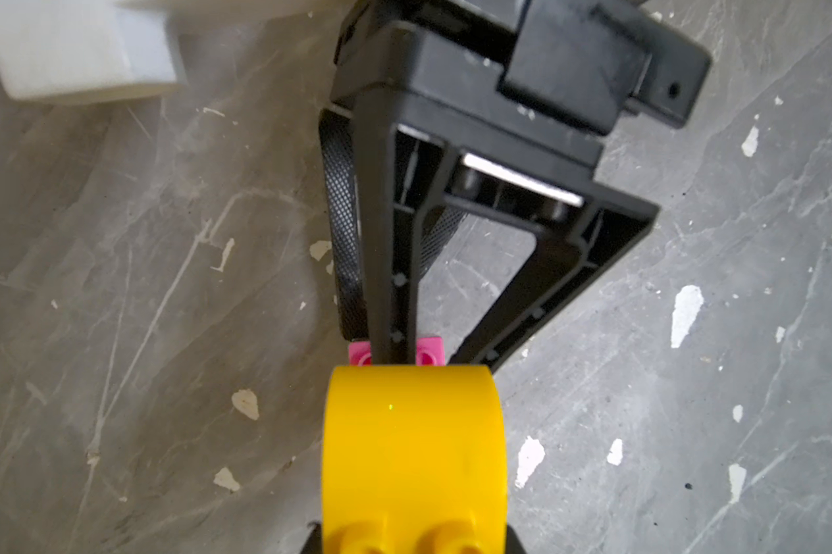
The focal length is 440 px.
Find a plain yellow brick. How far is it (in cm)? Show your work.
Position in the image: (413, 453)
Endpoints: (322, 525), (506, 525)
Size in pixels = 506 − 322 = 184 px
True size ≈ 3.1 cm
Distance from the camera = focal length × true size / size in pixels = 440 × 3.1 / 184 = 7.4 cm
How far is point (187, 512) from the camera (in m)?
0.18
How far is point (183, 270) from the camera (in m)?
0.18
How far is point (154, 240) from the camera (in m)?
0.18
